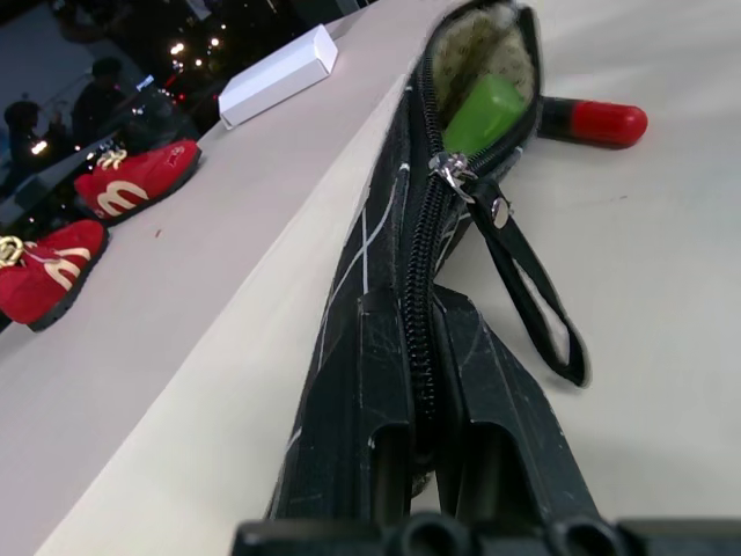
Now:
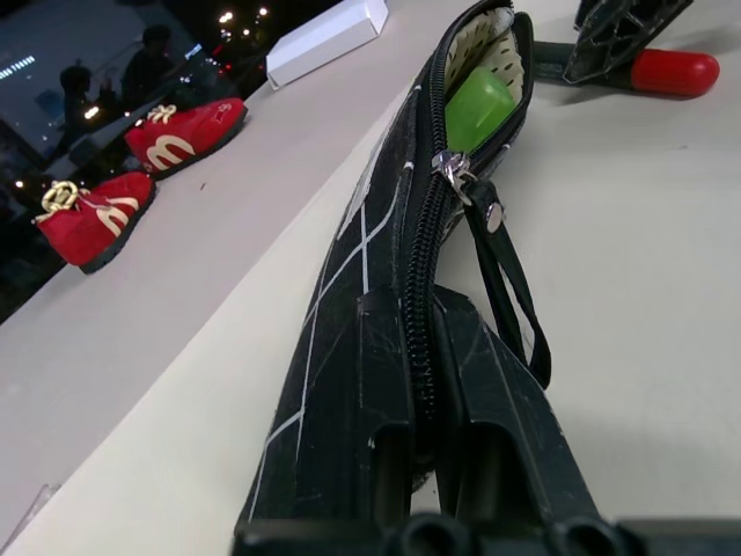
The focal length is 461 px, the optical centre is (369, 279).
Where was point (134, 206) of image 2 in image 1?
[86, 256]
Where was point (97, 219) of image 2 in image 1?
[46, 274]
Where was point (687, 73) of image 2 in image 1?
[619, 123]
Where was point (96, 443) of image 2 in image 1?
[46, 530]
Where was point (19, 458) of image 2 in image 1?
out of view
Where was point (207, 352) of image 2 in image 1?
[165, 421]
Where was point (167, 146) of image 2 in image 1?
[118, 192]
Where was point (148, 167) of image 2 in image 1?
[100, 213]
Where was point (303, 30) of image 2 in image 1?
[255, 69]
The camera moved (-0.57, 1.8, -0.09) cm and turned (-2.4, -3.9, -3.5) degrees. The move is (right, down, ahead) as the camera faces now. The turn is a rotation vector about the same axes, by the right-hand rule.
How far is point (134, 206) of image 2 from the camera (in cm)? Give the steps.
Same point in image 1: (86, 256)
Lens distortion: small
Without the rotation = (86, 256) rotated by (2.4, 3.9, 3.5) degrees = (129, 222)
Disparity in y = 222 - 206 = 16 px
Pixels from centre = 222 - 279 = -57 px
Depth = (focal length * move down - pixels from centre * move ahead) / disparity = (461 * 1.8 - (-57) * (-0.09)) / 16 = (829.8 - 5.13) / 16 = 824.67 / 16 = 51.5 cm
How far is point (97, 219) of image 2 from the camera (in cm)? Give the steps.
Same point in image 1: (46, 274)
Lens distortion: small
Without the rotation = (46, 274) rotated by (2.4, 3.9, 3.5) degrees = (92, 237)
Disparity in y = 237 - 219 = 18 px
Pixels from centre = 237 - 279 = -42 px
Depth = (focal length * move down - pixels from centre * move ahead) / disparity = (461 * 1.8 - (-42) * (-0.09)) / 18 = (829.8 - 3.78) / 18 = 826.02 / 18 = 45.9 cm
